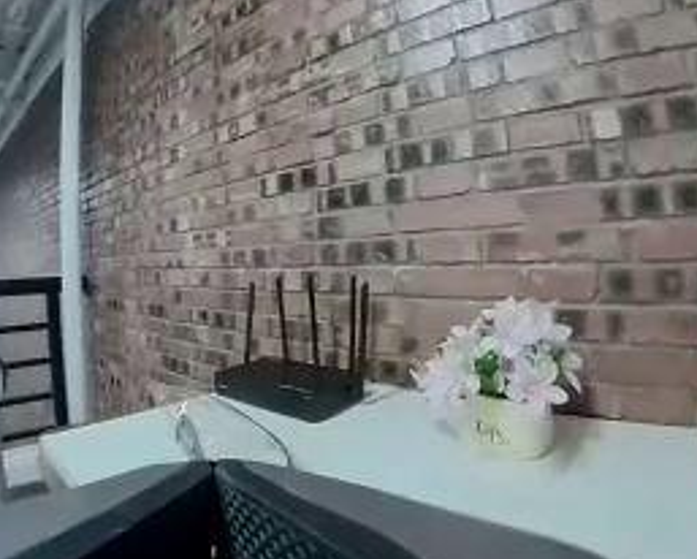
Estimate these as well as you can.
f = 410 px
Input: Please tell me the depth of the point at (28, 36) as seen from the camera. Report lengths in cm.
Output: roughly 226.6 centimetres
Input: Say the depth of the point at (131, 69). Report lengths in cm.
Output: roughly 138.2 centimetres
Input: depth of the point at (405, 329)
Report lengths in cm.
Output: roughly 82.3 centimetres
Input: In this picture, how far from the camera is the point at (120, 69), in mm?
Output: roughly 1438 millimetres
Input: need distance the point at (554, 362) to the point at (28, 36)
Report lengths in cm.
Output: roughly 385.2 centimetres
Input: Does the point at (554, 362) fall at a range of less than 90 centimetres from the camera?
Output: yes
